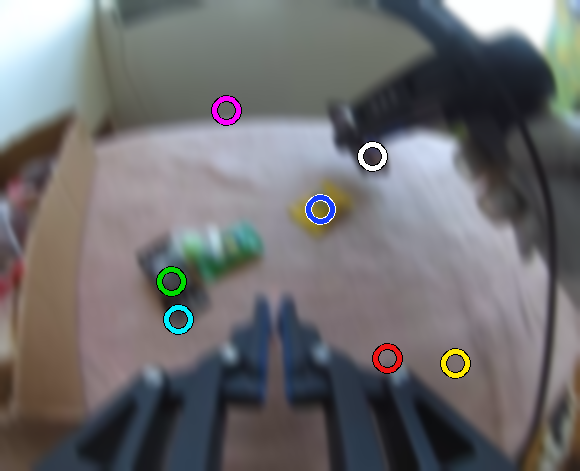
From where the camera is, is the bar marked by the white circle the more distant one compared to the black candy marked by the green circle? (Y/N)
Y
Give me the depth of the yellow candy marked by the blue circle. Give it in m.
roughly 0.186 m
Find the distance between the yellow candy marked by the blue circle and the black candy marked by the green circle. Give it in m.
roughly 0.116 m
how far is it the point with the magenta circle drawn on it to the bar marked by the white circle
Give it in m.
roughly 0.565 m
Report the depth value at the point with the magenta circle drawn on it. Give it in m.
roughly 0.615 m
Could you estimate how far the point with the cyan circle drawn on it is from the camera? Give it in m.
roughly 0.130 m
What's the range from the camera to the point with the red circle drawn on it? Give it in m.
roughly 0.134 m
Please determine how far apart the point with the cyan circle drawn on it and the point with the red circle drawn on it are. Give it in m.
roughly 0.130 m
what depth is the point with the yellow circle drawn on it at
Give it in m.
roughly 0.132 m
